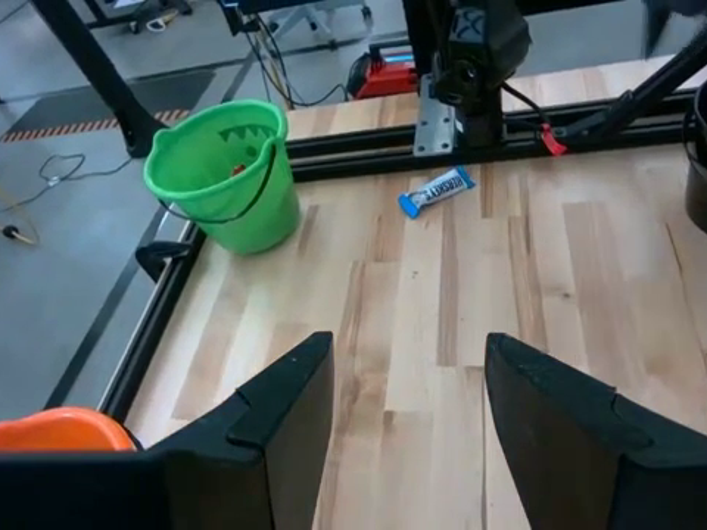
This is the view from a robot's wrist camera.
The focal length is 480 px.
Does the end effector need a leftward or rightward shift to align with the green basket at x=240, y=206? left
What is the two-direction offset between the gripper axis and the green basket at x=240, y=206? 14.6 centimetres left and 5.5 centimetres down
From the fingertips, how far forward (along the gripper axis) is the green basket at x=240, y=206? 40.0 centimetres
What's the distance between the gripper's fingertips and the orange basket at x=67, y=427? 34.4 centimetres
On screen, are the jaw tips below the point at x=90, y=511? no
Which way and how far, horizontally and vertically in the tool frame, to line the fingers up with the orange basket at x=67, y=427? 23.1 centimetres left and 17.1 centimetres down
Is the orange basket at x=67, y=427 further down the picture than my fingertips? yes
